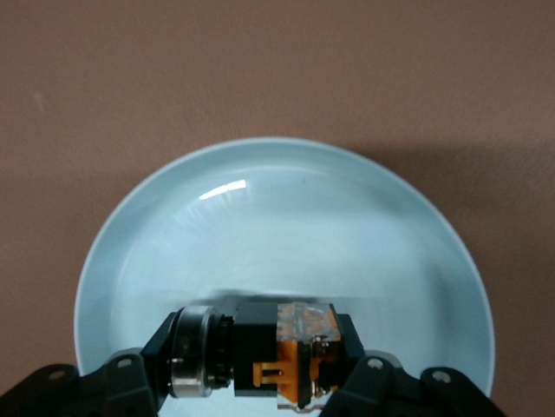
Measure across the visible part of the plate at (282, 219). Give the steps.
Physical size ≈ 16.6 cm
Edge pixels: (90, 250), (476, 270)
Apparent size = √((476 − 90)² + (270 − 250)²) = 387 px
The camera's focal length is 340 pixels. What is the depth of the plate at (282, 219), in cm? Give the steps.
Depth = focal length × physical size ÷ apparent size = 340 × 16.6 ÷ 387 = 14.6 cm
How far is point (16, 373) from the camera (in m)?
0.186
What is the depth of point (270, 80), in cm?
15.2
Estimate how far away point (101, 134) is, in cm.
16.4
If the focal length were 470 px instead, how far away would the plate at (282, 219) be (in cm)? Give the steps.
Depth = focal length × physical size ÷ apparent size = 470 × 16.6 ÷ 387 = 20.2 cm
